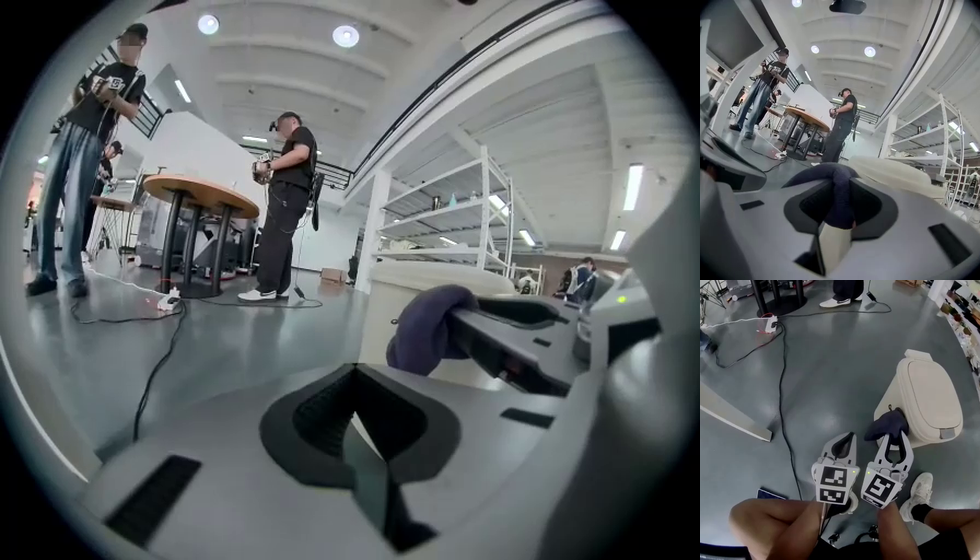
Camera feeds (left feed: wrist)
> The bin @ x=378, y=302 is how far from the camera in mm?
around 326 mm
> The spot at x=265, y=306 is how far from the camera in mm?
around 1133 mm
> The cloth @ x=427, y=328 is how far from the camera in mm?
around 127 mm
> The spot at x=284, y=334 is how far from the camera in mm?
around 790 mm
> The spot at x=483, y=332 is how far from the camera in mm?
around 93 mm
